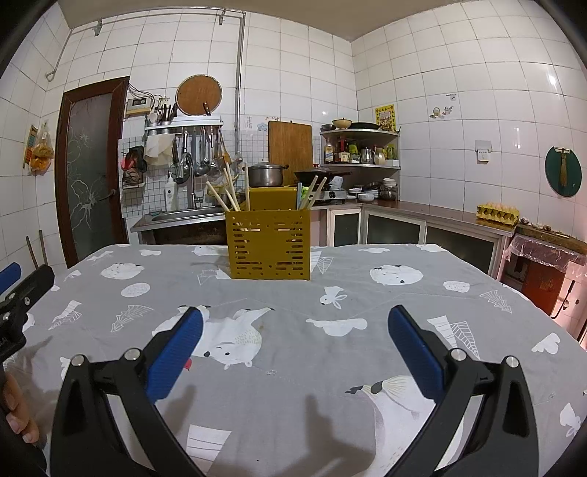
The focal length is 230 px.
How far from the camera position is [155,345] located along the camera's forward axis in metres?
0.069

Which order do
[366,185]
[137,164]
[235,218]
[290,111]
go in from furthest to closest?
[366,185]
[290,111]
[137,164]
[235,218]

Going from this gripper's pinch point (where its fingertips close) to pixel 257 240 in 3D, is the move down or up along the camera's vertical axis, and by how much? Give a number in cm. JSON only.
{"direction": "up", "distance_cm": 3.7}

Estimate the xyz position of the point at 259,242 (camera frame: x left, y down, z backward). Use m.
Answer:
(0.062, 0.003, -0.403)

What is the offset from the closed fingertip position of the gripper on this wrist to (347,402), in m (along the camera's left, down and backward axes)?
(-0.046, 0.106, -0.030)

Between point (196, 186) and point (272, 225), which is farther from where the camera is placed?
point (196, 186)

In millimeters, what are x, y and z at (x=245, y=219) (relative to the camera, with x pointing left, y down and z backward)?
(86, -38, -392)

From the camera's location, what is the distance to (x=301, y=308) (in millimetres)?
319

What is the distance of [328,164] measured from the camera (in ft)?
6.573

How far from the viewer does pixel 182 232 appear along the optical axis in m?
1.143

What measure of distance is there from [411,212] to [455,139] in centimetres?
83.4

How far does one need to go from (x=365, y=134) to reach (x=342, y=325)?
1994mm

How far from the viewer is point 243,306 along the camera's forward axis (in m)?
0.323

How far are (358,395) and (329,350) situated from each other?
71 millimetres

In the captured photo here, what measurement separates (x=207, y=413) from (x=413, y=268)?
1.482 ft

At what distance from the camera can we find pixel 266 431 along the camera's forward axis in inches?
5.18

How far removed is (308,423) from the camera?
5.51 inches

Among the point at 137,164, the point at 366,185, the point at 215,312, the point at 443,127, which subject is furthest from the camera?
the point at 366,185

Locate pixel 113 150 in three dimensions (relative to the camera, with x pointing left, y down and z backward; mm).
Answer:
(1343, -671, -1170)

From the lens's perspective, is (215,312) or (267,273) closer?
(215,312)

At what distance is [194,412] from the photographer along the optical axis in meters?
0.141

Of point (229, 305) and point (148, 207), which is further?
point (148, 207)

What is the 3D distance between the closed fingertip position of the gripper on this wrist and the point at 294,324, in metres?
0.170

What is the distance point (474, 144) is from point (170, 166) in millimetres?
2291

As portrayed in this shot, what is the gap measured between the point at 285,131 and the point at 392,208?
1.114 m

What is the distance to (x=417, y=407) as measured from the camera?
0.137m

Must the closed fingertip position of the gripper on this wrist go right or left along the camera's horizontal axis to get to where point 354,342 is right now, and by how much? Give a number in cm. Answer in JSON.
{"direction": "right", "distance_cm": 7.0}
